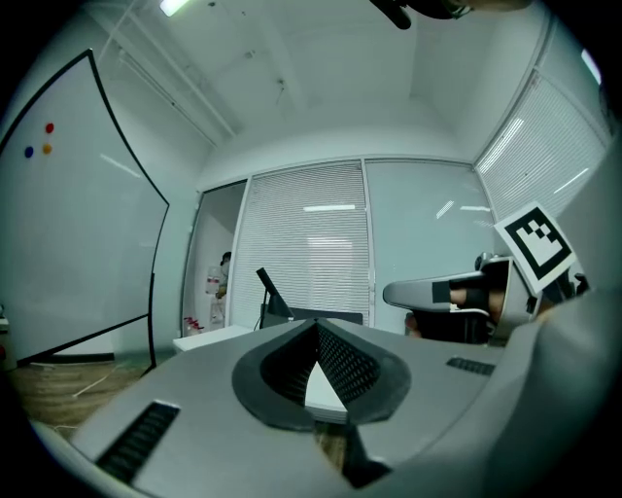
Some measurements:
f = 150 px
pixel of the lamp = 272,296
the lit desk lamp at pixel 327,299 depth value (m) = lit desk lamp not found
